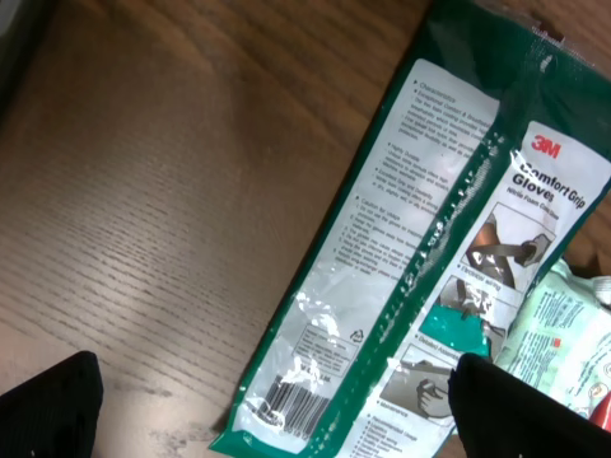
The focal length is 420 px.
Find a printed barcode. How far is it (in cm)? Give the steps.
Pixel: (293, 407)
Opposite edges: (265, 395), (317, 420)
Span in the image = sqrt((317 - 265)^2 + (420 - 395)^2) = 58 px
Actual span ≈ 3.5 cm
Depth = focal length * actual span / span in the image = 420 * 3.5 / 58 = 25.3 cm
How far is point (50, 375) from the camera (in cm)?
7.9
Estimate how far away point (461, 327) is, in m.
0.24
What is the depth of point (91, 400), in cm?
9.1
